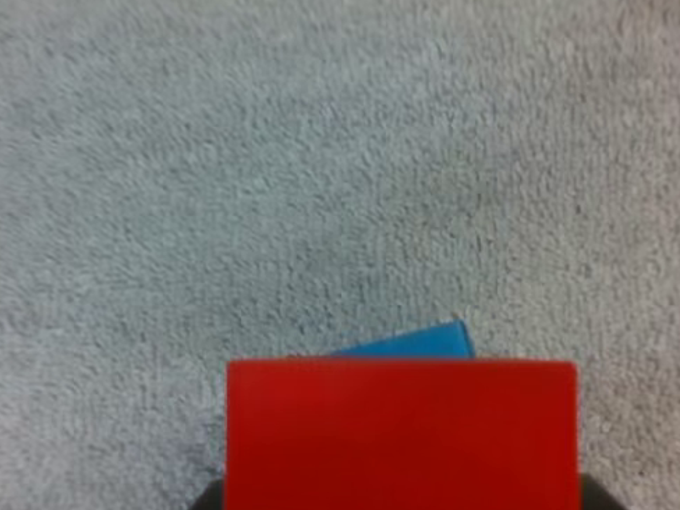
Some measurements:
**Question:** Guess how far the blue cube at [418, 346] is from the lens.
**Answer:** 168mm

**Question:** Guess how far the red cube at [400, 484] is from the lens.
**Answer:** 89mm

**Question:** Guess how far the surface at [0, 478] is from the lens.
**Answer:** 195mm

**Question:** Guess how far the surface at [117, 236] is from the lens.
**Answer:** 208mm

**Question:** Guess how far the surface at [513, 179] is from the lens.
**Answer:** 213mm

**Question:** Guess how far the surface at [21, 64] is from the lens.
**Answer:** 218mm

